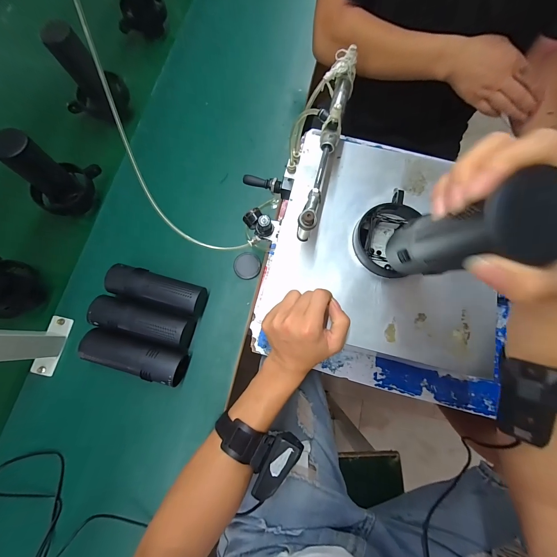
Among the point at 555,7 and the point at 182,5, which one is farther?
the point at 182,5

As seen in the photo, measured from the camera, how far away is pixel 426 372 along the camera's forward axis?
0.476 meters

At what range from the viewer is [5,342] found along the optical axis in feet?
1.319

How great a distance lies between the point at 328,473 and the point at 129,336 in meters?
0.397

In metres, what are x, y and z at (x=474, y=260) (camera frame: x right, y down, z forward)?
(0.115, -0.010, 0.154)

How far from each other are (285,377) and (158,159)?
46.7cm

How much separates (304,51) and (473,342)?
0.761 meters

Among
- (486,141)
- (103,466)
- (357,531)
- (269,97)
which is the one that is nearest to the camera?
(486,141)

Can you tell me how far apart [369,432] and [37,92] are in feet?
5.958

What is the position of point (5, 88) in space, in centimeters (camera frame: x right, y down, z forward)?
(-88.3, -61.5, 85.3)

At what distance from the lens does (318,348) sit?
298 millimetres

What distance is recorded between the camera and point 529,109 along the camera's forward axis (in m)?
0.485

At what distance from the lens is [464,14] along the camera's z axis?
1.526ft

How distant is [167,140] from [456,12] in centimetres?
57.7

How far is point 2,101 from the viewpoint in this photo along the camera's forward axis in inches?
33.74

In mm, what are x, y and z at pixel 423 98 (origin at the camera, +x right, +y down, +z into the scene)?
(359, -448, 654)

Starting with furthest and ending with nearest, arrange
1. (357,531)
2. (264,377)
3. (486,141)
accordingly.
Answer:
1. (357,531)
2. (264,377)
3. (486,141)

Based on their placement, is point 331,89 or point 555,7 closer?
point 331,89

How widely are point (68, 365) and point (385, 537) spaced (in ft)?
1.895

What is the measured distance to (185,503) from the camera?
269 mm

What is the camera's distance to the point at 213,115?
1.929 ft

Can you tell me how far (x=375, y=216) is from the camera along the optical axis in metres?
0.365
